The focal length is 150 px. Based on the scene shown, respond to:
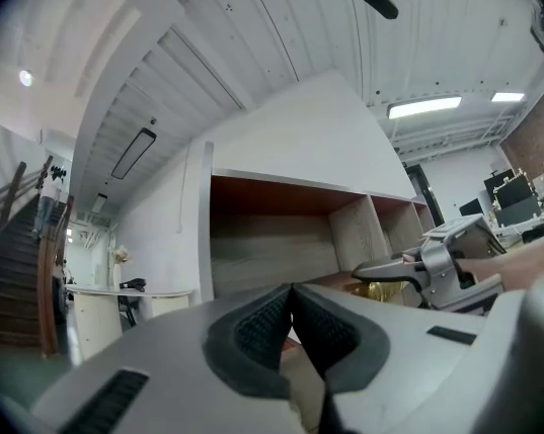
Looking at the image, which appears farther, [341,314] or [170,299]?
[170,299]

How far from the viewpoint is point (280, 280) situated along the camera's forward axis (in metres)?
0.29

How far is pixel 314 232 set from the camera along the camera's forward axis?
1.201 feet

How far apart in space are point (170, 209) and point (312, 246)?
72.61 inches

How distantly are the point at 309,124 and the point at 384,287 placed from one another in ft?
3.98

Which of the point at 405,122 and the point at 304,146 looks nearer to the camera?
the point at 304,146

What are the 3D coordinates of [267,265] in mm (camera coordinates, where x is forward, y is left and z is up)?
(295, 9, -96)

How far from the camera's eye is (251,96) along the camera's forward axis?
55.11 inches

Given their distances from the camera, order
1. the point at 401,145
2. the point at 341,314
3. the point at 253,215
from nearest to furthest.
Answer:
the point at 341,314 < the point at 253,215 < the point at 401,145

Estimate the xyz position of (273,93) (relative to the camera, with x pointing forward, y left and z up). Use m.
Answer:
(1.354, 0.015, 1.318)

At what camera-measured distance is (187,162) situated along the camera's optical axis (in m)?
1.73

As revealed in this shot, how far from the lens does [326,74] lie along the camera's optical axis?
1.12 metres

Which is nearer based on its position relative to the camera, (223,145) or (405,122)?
(223,145)

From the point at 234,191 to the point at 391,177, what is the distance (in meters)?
0.92

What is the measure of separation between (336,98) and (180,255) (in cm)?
202.2

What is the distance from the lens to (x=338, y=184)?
85.4 centimetres

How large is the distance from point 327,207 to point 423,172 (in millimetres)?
4162

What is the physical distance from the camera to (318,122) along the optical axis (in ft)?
3.35

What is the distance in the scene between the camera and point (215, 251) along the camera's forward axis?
26.6 centimetres

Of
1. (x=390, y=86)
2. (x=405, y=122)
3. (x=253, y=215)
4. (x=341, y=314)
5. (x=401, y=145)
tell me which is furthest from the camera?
(x=401, y=145)

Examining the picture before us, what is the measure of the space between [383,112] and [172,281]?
10.539ft

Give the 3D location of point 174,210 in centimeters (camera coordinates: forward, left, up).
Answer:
(161.2, 110.9, 6.0)

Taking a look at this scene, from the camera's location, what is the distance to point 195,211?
1.43 metres
